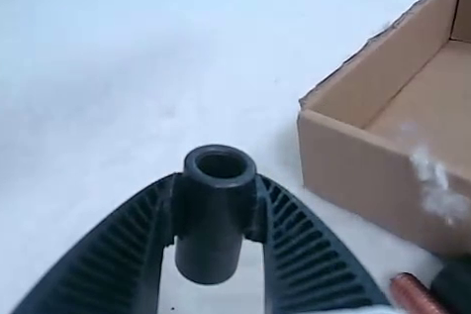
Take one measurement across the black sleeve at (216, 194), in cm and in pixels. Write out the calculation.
Actual span ≈ 4.1 cm
Edges: (216, 145), (216, 284)
Span in pixels = 284 - 145 = 139 px
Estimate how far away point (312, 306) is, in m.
0.085
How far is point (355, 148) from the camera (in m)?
0.154
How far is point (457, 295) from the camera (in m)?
0.136
